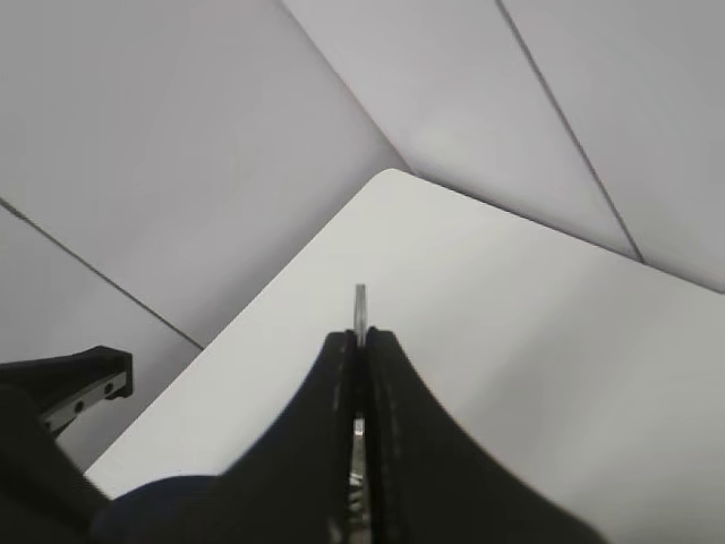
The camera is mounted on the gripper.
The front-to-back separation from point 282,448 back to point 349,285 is 0.52 m.
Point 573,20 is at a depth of 0.25 m.
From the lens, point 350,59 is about 0.58 m away.
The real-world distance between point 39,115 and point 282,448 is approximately 0.64 m.
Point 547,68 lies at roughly 0.30 m from the camera.
